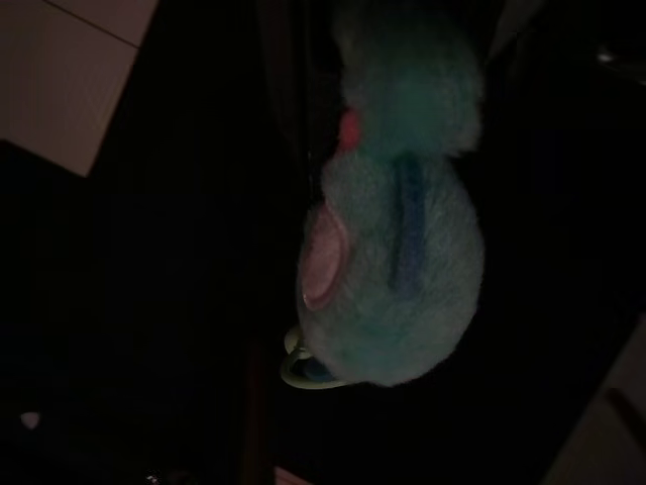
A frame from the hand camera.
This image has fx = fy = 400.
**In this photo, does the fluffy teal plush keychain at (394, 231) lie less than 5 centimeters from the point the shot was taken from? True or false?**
false

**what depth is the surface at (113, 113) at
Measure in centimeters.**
67.6 centimeters

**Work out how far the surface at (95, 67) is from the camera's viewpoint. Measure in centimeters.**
66.6 centimeters

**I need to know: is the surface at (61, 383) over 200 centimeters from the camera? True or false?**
false

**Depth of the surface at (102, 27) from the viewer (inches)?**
25.8 inches

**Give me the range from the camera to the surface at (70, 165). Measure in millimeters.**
698 millimeters

